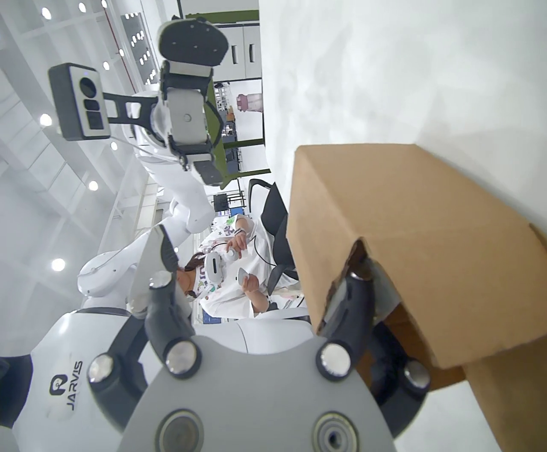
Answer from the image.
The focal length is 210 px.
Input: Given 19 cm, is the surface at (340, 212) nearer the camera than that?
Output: yes
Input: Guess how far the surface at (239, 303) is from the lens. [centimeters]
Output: around 93.0 cm
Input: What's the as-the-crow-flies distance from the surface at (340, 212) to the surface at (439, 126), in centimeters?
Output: around 8.7 cm
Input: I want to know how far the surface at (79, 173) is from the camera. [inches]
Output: around 173.0 in
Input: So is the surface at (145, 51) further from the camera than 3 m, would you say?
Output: yes
